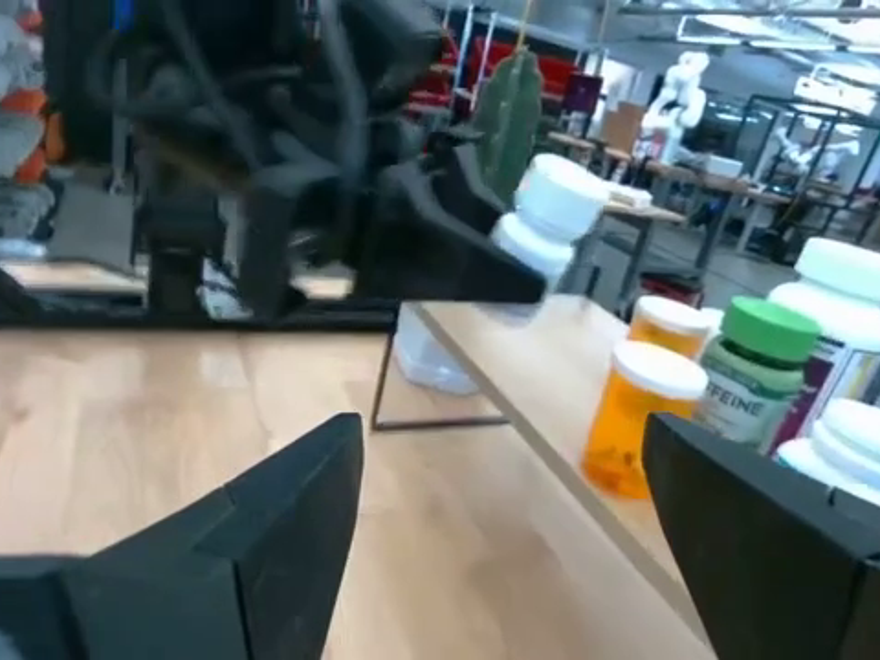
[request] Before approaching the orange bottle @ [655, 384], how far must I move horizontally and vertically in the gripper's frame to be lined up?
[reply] 83 mm to the right, 57 mm down
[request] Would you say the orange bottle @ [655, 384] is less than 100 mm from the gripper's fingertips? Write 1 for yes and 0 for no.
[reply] 0
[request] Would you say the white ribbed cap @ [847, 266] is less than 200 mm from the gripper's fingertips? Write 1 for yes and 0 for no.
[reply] 0
